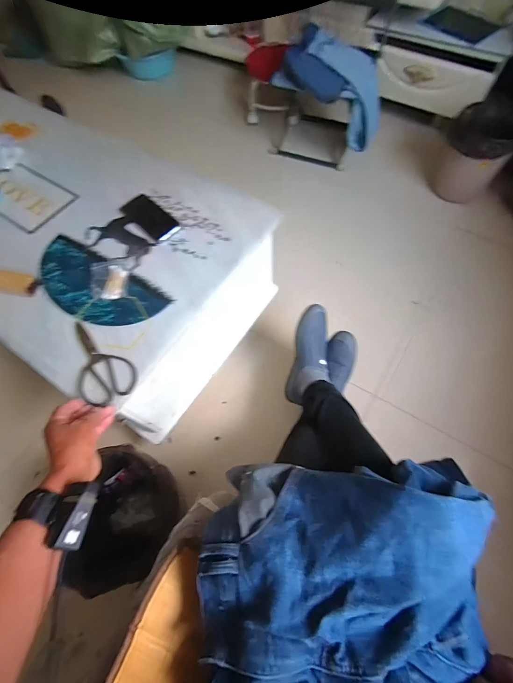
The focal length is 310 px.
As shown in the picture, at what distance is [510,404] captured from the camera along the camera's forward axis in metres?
1.040

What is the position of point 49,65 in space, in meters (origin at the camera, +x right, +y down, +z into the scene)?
(-1.162, -1.556, 1.753)

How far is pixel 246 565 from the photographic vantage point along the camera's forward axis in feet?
1.242

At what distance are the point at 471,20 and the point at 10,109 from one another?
200.9 cm

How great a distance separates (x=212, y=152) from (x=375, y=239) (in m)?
0.870

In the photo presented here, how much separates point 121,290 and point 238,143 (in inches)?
46.95

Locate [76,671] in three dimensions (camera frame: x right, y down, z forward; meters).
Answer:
(-0.272, 0.498, 0.470)

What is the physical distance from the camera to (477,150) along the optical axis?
1214 millimetres

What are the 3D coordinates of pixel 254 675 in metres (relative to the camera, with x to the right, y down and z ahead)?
(-0.002, 0.350, 0.327)

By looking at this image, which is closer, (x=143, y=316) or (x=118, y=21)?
(x=143, y=316)

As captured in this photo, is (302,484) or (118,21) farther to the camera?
(118,21)

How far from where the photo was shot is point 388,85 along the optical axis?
4.756 ft

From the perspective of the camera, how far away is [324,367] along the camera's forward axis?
31.85 inches

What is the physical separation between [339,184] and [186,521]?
1.470 metres

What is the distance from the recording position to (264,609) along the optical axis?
0.354 m

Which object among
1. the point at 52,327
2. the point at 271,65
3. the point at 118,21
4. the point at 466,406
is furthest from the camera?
the point at 118,21

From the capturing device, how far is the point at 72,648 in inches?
18.97

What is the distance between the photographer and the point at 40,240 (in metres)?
0.754

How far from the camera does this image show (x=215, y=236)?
0.737m

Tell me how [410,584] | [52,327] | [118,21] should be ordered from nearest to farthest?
1. [410,584]
2. [52,327]
3. [118,21]

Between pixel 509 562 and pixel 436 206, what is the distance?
1.339 meters

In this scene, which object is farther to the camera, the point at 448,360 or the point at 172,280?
the point at 448,360

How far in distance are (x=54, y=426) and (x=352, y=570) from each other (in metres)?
0.436
